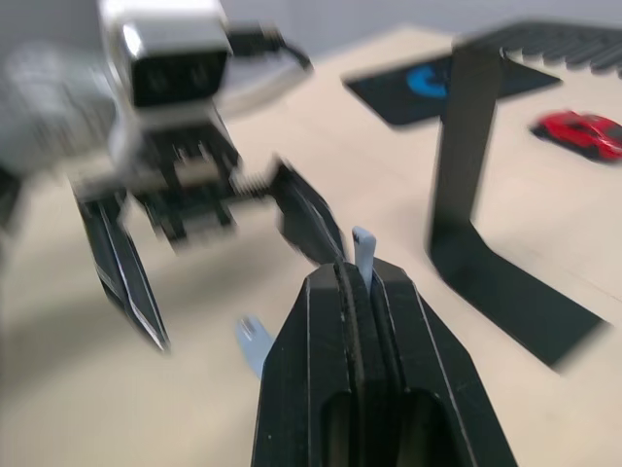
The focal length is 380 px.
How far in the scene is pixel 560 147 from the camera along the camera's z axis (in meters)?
0.408

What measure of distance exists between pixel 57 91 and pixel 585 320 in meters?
0.360

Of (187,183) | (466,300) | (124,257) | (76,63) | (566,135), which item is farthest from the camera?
(566,135)

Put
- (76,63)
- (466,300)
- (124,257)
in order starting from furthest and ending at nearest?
(466,300), (76,63), (124,257)

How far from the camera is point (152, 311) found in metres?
0.138

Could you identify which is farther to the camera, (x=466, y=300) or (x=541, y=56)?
(x=466, y=300)

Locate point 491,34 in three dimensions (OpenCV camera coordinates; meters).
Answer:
(0.091, -0.099, 0.190)

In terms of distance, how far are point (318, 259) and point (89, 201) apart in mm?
104

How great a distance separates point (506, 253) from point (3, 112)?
0.357 metres

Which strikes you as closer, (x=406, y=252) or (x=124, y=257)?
(x=124, y=257)

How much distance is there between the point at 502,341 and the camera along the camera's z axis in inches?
9.96

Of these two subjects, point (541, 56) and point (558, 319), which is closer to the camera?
point (541, 56)

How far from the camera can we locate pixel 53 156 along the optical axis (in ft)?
0.751

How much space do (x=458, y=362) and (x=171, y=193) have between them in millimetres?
156

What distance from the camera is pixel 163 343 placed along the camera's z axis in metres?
0.135

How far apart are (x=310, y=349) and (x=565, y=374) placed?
0.238 m

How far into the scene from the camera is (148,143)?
0.169 meters

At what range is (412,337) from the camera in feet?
0.210

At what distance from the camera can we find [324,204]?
0.619 feet

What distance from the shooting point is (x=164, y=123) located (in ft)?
0.554

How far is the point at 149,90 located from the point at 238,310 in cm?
19.0

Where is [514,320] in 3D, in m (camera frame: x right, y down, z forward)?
(0.140, 0.062, 0.261)

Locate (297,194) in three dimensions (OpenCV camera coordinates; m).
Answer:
(-0.007, -0.018, 0.189)
